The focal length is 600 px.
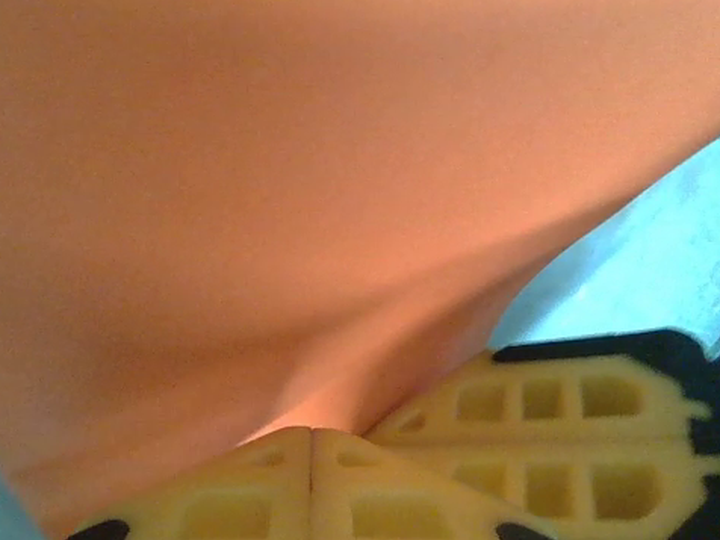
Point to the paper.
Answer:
[286, 147]

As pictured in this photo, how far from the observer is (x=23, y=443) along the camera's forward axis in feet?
0.241

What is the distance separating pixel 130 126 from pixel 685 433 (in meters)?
0.098

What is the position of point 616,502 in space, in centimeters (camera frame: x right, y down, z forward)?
(4.1, 3.8, 10.1)

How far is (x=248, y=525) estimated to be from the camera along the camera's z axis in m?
0.074

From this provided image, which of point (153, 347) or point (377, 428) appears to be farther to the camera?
point (377, 428)

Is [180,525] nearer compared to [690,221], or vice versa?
[180,525]

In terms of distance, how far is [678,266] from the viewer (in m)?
0.266

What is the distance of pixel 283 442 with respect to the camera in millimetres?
85

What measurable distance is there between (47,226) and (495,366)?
3.81 inches

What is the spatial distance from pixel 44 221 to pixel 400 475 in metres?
0.053

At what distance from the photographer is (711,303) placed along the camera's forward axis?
1.096 ft

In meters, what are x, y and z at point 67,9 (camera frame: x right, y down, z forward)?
(-0.028, -0.025, 0.053)

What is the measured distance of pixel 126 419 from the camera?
0.084 m

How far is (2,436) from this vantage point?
2.80 inches

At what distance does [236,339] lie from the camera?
9.3 centimetres
